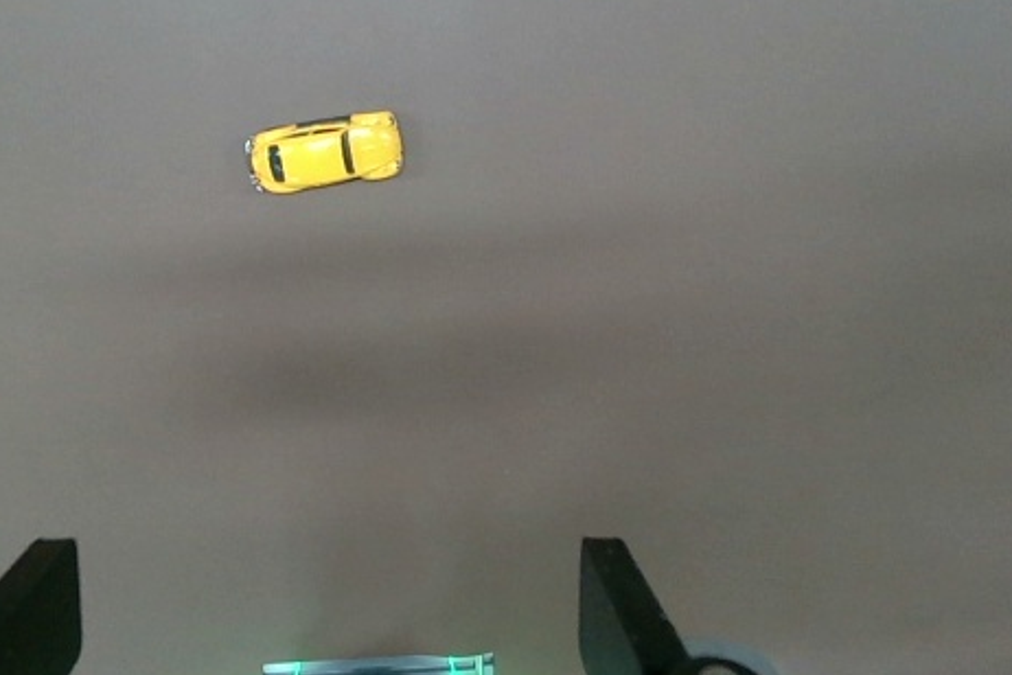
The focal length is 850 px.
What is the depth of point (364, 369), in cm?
65.5
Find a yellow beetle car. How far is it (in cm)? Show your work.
Position in the image: (318, 154)
Opposite edges: (249, 163), (401, 142)
Size in the image = √((401 − 249)² + (163 − 142)²) = 153 px
Physical size ≈ 10.7 cm
Depth = focal length × physical size / size in the image = 850 × 10.7 / 153 = 59.4 cm
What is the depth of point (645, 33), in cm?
59.7
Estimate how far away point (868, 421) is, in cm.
67.1
